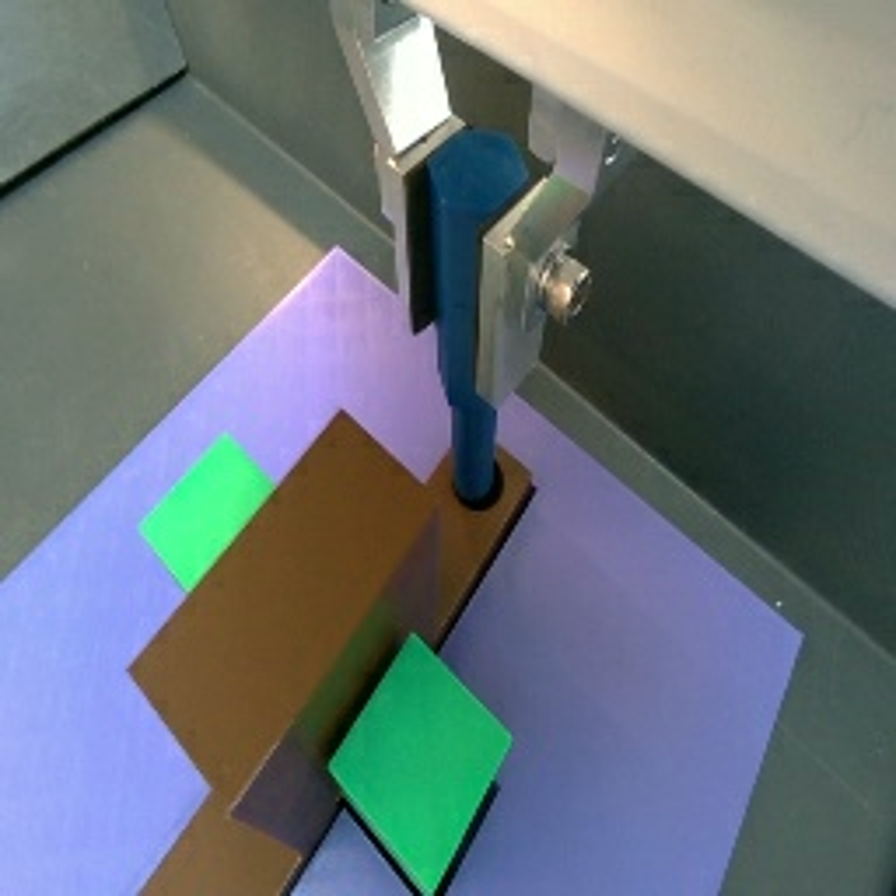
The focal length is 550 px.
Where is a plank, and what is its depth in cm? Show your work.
Location: (299, 649)
Edge pixels: (190, 592), (363, 698)
Span in the image = sqrt((363 - 190)^2 + (698 - 592)^2) = 203 px
Physical span: about 4.2 cm
Depth = focal length * physical span / span in the image = 550 * 4.2 / 203 = 11.4 cm
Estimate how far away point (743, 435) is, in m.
0.25
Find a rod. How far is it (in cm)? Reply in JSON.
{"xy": [467, 369], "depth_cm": 14.8}
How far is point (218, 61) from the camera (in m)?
0.38
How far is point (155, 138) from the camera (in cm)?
37.7
